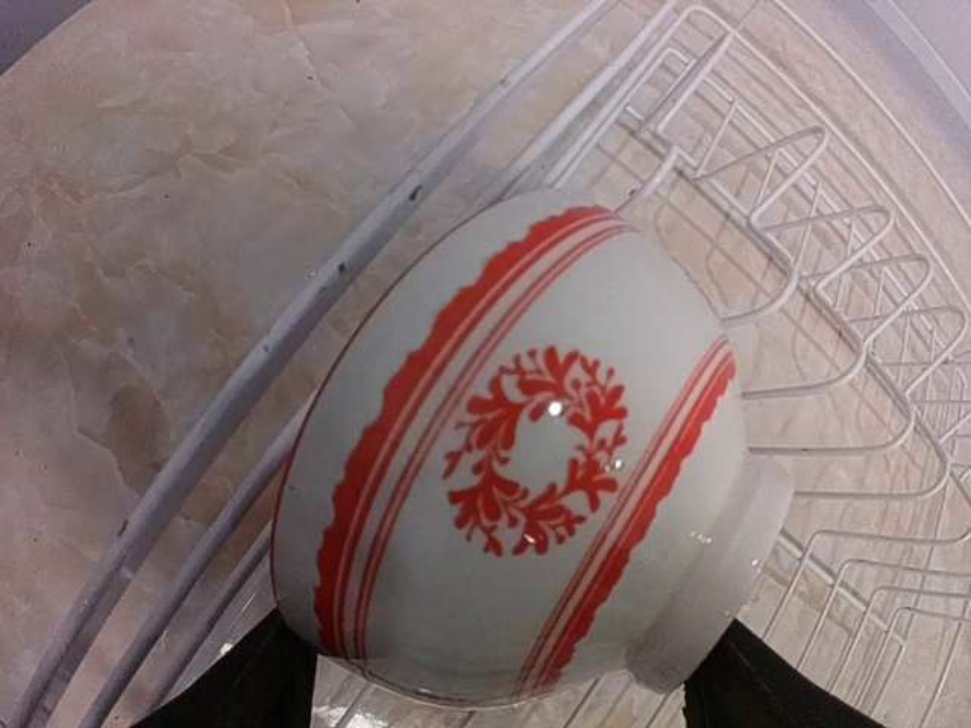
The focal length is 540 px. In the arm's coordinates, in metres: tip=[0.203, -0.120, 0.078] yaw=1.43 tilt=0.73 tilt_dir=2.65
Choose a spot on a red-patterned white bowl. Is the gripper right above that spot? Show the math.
Red-patterned white bowl: pixel (527, 508)
Spot straight below the gripper: (493, 630)
Error right in the image ~ -0.007 m (as if seen from straight overhead; perspective puts the point's pixel right of the landing spot)
Error up in the image ~ 0.025 m
Image right, in the arm's axes = (cos(yaw), sin(yaw)) = (cos(1.43), sin(1.43)) = (0.140, 0.990)
Image up, in the arm's axes = (-sin(yaw), cos(yaw)) = (-0.990, 0.140)
Move = error right * image right + error up * image up = -0.007 * (0.140, 0.990) + 0.025 * (-0.990, 0.140) = (-0.026, -0.003) m
New position = tip + move = (0.203, -0.120) + (-0.026, -0.003) = (0.177, -0.123) m
Length of the move = sqrt((-0.026)**2 + (-0.003)**2) = 0.026 m
Lined up (within 0.02 m)? 0.026 >= 0.02, so no
